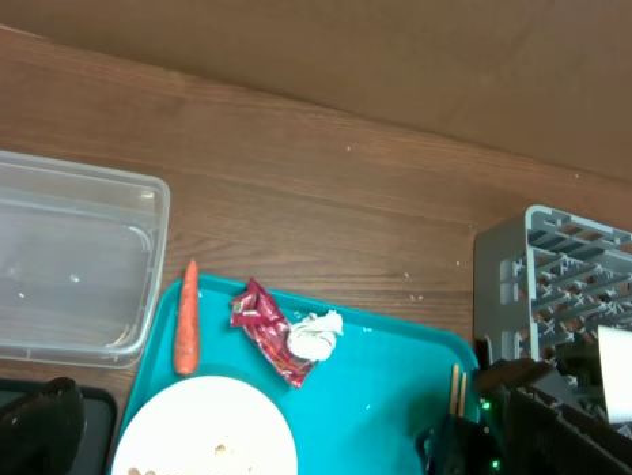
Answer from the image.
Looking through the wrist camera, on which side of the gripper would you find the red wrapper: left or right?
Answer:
left
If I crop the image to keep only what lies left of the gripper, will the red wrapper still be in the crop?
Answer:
yes
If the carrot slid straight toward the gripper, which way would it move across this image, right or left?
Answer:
right
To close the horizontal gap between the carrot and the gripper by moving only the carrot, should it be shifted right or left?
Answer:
right
